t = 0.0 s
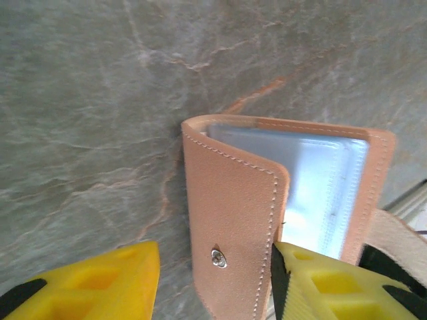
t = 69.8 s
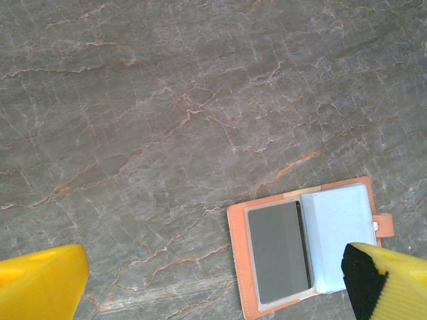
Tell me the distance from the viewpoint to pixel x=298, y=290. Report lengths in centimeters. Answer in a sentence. Seen from the camera, pixel x=298, y=290 lies at a depth of 24.5 cm.
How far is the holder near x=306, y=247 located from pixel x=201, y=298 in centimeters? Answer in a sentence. As the crow flies, the holder near x=306, y=247 to pixel x=201, y=298 is 10.9 cm.
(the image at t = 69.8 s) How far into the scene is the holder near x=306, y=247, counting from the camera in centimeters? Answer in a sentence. The holder near x=306, y=247 has a depth from the camera of 24.8 cm.
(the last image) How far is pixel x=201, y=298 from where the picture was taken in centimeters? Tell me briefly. Pixel x=201, y=298 appears at a camera distance of 23.3 cm.
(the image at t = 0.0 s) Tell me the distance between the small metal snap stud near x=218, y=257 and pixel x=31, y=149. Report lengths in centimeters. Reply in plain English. Straight-line distance, the small metal snap stud near x=218, y=257 to pixel x=31, y=149: 8.6 cm.
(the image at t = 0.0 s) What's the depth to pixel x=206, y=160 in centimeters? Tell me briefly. The distance from the camera to pixel x=206, y=160 is 10.5 cm.
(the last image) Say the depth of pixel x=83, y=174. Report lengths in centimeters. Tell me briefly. The camera sees pixel x=83, y=174 at a depth of 21.7 cm.
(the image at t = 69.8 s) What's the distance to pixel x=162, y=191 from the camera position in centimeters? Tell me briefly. Pixel x=162, y=191 has a depth from the camera of 23.0 cm.
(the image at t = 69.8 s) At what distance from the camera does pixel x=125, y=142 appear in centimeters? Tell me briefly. Pixel x=125, y=142 has a depth from the camera of 22.5 cm.
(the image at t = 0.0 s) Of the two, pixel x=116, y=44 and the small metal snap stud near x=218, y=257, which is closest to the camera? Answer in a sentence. Between pixel x=116, y=44 and the small metal snap stud near x=218, y=257, the one more in the foreground is pixel x=116, y=44.
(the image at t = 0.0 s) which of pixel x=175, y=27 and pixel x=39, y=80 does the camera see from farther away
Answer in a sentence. Measured from the camera, the farther of pixel x=175, y=27 and pixel x=39, y=80 is pixel x=175, y=27.
